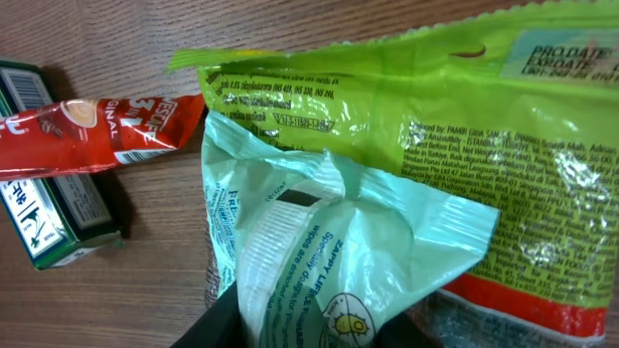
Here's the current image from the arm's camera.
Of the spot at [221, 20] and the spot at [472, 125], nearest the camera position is the spot at [472, 125].
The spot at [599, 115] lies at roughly 8 cm from the camera.
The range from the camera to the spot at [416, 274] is 7 cm.
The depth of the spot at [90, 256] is 18 cm.
